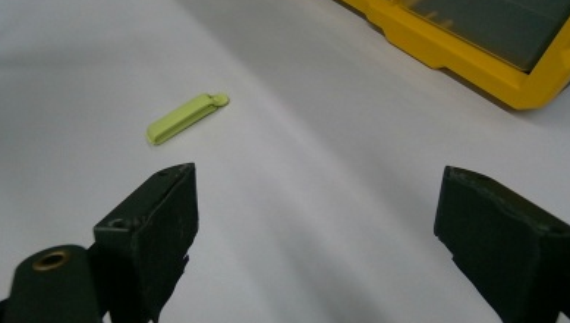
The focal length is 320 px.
> The point at x=405, y=13 vs the point at x=409, y=267: is the first one nearer the camera?
no
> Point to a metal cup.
no metal cup visible
